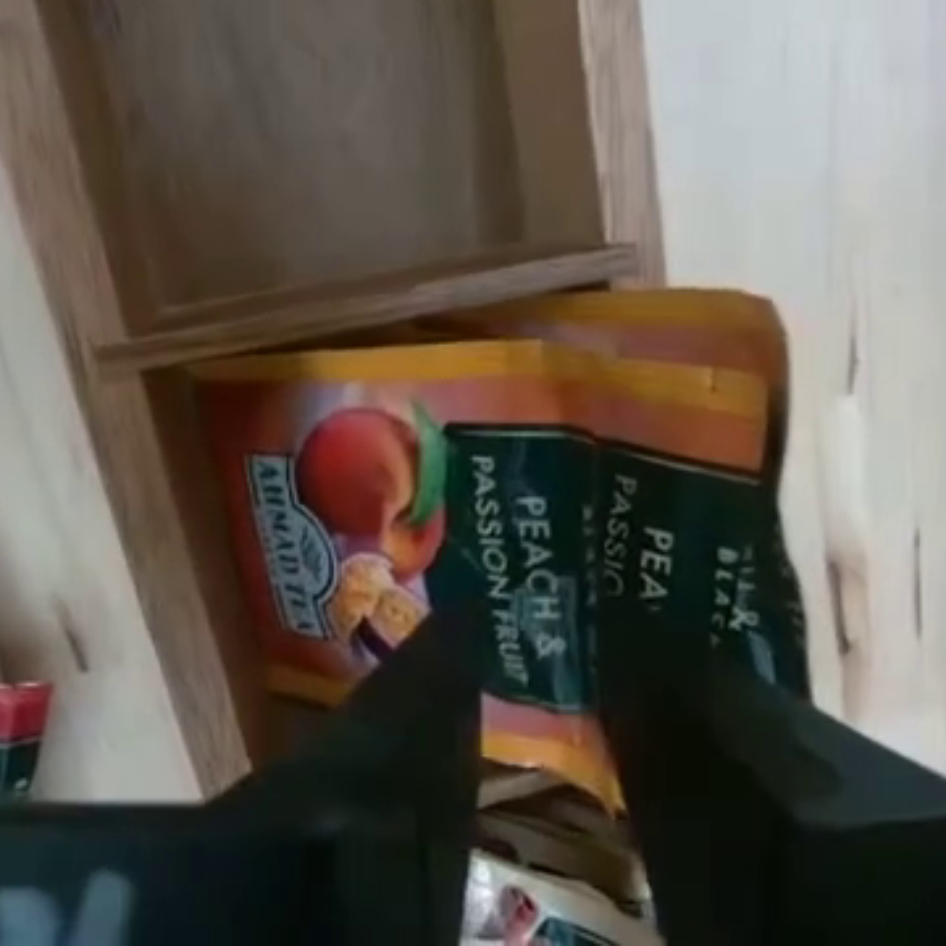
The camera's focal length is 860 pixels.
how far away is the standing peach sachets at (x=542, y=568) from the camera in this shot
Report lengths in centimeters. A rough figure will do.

11 cm

